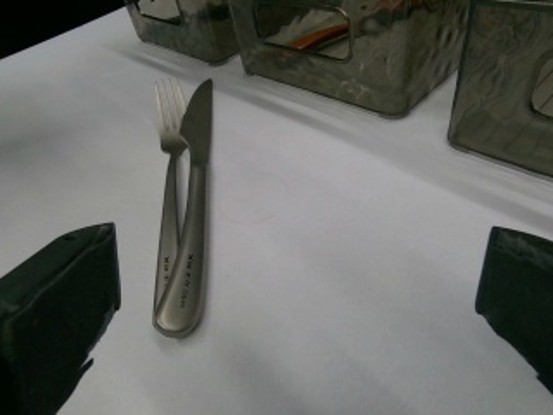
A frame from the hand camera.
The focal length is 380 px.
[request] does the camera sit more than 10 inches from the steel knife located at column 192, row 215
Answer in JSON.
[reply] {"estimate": false}
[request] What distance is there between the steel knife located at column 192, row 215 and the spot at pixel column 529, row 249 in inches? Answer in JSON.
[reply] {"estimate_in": 6.1}
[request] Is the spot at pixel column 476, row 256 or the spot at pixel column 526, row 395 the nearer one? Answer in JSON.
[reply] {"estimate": "spot at pixel column 526, row 395"}
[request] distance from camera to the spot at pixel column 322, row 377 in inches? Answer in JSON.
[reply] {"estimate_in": 5.4}
